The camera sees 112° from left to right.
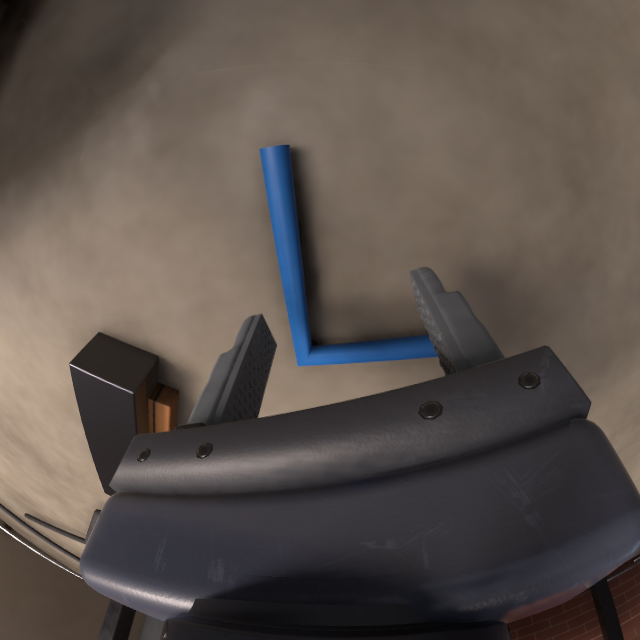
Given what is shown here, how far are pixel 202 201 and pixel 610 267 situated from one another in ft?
0.951

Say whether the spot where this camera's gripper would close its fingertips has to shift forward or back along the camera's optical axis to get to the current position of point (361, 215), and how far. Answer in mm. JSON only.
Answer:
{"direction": "forward", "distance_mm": 21}

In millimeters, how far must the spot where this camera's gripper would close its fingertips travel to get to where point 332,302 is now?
50

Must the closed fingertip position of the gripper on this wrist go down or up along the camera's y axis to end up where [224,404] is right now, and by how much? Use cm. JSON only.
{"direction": "down", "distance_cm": 3.3}

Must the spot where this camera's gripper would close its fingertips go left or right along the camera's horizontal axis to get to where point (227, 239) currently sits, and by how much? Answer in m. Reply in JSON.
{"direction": "left", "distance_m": 0.065}

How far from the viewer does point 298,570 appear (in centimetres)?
3.9

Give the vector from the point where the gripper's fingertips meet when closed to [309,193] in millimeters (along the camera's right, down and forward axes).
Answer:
(-15, -65, 16)

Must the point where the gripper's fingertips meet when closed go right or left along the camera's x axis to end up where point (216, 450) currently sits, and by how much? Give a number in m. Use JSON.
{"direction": "left", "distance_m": 0.033}

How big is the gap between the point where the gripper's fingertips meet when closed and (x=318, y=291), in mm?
49

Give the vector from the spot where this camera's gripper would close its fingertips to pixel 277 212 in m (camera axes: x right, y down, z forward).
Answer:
(-0.031, -0.051, 0.007)

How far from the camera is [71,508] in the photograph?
0.476 m

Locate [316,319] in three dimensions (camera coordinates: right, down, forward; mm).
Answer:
(-2, 0, 213)

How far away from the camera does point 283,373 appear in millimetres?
237

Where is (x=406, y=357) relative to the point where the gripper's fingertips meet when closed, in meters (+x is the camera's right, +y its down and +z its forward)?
(0.046, 0.029, 0.049)

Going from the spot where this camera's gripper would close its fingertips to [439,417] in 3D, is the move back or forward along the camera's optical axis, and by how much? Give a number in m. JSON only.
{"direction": "back", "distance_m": 0.100}

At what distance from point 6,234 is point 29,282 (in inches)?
1.94

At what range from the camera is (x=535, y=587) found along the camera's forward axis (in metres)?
0.026

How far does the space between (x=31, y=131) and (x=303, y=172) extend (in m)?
0.209

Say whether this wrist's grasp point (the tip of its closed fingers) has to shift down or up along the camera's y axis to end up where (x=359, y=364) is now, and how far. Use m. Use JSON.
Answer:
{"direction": "down", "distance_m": 0.036}

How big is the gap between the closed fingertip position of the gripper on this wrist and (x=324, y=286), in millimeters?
48
